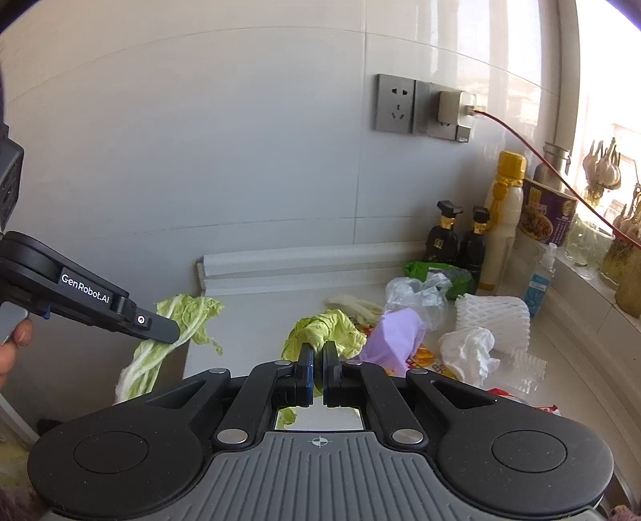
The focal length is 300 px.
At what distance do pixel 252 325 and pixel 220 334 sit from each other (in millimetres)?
48

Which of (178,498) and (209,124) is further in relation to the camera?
(209,124)

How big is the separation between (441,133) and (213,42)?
0.365 m

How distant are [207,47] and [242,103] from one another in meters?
0.103

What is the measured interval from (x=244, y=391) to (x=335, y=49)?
0.430 meters

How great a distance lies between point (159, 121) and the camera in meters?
0.334

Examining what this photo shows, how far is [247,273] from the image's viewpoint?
0.475 meters

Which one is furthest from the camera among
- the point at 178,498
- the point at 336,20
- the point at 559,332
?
the point at 559,332

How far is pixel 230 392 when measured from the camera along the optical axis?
0.081 metres

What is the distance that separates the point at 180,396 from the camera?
0.239 feet

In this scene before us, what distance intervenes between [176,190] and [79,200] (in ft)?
0.603

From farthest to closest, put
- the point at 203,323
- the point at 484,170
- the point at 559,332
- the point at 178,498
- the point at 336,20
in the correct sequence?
1. the point at 484,170
2. the point at 559,332
3. the point at 336,20
4. the point at 203,323
5. the point at 178,498

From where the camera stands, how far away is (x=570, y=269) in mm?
362

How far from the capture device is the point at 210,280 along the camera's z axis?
46.9 cm

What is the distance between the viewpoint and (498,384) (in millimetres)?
322

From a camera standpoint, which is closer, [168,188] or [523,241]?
[168,188]

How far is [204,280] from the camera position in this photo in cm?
46.7

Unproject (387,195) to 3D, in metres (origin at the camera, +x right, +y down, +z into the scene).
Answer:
(0.105, -0.133, 0.462)

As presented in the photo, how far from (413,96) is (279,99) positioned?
0.196 m

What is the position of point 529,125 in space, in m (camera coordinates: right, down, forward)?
(0.402, -0.297, 0.420)

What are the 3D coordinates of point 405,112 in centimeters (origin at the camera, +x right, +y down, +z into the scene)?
(12.4, -24.5, 38.4)

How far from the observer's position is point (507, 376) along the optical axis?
0.333 meters

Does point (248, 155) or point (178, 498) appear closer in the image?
point (178, 498)
